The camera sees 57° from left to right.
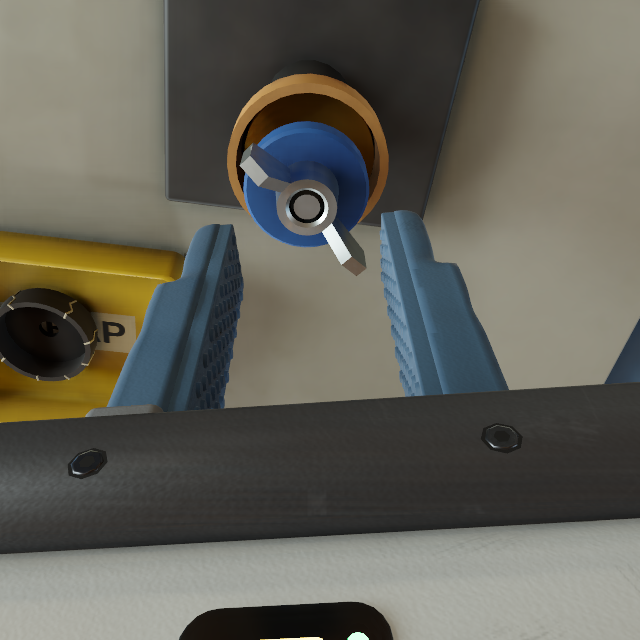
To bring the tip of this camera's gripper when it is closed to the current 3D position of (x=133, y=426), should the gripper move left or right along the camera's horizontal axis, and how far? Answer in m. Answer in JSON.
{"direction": "left", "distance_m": 0.022}

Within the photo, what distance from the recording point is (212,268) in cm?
13.8

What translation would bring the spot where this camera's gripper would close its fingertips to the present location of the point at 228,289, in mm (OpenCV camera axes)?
(-19, 12, -22)

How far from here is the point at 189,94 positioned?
0.865ft

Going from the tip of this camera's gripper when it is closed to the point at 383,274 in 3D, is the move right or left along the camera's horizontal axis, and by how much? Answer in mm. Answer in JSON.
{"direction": "right", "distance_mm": 20}

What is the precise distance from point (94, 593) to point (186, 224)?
277mm

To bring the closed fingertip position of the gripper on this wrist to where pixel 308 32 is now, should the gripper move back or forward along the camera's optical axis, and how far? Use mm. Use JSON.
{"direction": "forward", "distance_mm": 87}

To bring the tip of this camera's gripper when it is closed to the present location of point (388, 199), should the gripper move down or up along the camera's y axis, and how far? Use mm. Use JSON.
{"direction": "up", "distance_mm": 40}

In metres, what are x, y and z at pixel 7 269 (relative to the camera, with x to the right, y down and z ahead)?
(-0.173, -0.028, 0.329)

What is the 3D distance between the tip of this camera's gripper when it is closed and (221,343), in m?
0.046

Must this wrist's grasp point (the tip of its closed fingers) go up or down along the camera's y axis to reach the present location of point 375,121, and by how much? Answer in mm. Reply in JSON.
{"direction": "up", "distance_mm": 47}

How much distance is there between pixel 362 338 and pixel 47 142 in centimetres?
20.2

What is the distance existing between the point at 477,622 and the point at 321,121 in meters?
0.180

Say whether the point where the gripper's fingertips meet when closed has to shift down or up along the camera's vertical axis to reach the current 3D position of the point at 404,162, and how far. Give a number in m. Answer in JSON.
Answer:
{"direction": "up", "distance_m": 0.056}

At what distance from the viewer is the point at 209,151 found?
0.278 meters

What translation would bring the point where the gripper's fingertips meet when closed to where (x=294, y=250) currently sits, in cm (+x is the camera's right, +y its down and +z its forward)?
(-1.1, -1.9, 16.6)

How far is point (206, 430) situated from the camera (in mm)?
76

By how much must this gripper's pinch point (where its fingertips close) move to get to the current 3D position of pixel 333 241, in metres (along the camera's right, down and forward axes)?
(0.007, -0.005, 0.016)

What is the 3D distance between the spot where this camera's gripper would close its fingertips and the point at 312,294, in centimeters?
18.3

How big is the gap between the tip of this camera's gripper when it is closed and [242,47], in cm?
13.6
